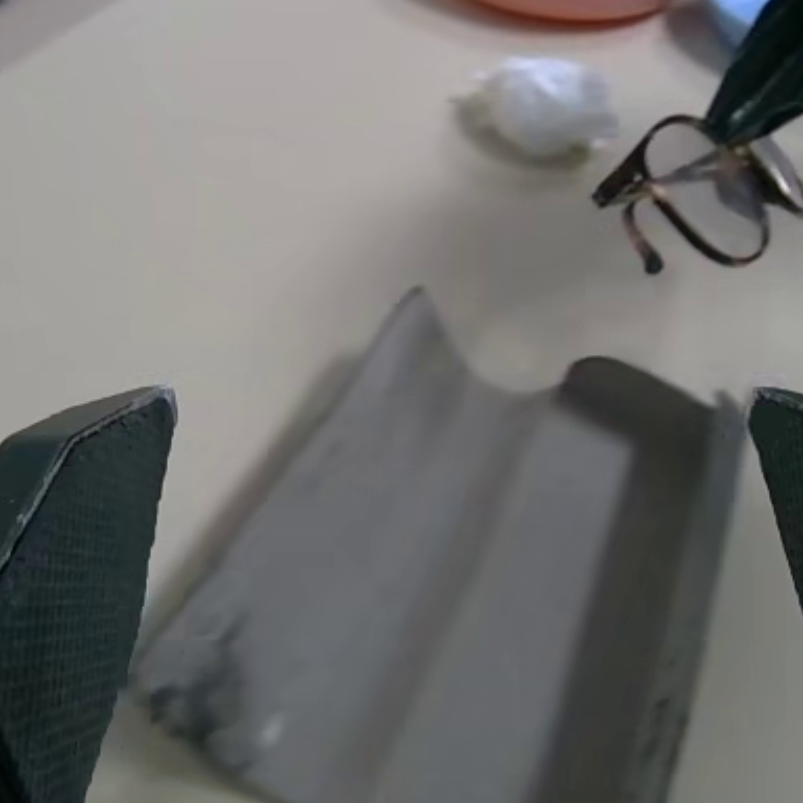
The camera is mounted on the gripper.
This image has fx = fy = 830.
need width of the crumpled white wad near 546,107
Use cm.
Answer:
4.9
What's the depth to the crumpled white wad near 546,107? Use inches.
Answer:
14.7
